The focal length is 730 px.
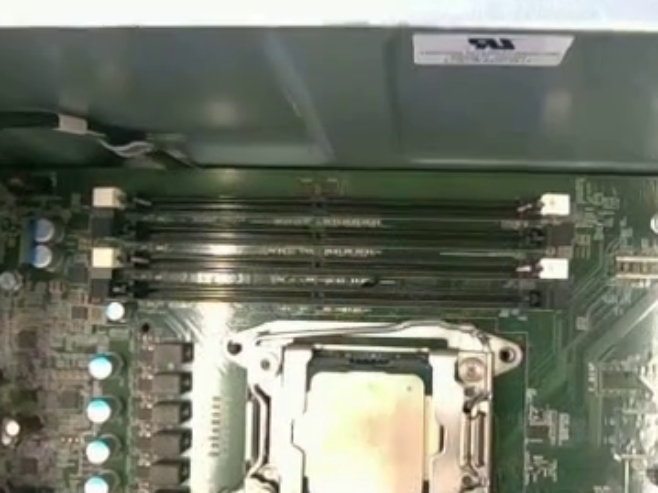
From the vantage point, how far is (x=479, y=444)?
23.5cm

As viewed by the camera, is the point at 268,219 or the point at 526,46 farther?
the point at 268,219

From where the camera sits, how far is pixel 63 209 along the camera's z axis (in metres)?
0.27

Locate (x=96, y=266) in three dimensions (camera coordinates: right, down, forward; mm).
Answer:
(-76, 7, 244)

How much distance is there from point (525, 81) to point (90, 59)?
0.10 m

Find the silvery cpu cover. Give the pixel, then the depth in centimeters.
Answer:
(475, 427), 23.7 centimeters

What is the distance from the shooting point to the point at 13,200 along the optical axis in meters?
0.27

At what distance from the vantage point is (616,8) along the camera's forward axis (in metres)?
0.10

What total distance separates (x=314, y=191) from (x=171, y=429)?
97 millimetres

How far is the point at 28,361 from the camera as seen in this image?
26.2 cm

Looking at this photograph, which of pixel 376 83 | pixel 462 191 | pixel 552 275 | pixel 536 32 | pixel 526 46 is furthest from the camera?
pixel 462 191

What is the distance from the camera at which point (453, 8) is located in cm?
10.5

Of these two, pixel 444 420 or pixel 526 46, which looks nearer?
pixel 526 46

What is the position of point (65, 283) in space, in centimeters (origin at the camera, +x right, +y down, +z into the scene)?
(-9.3, 1.3, 26.3)

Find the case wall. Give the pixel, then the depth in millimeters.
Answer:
(383, 77), 163 millimeters

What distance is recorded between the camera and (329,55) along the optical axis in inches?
5.95

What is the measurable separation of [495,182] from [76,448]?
0.17 metres

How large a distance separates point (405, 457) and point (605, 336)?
79 mm

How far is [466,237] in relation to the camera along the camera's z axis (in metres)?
0.25
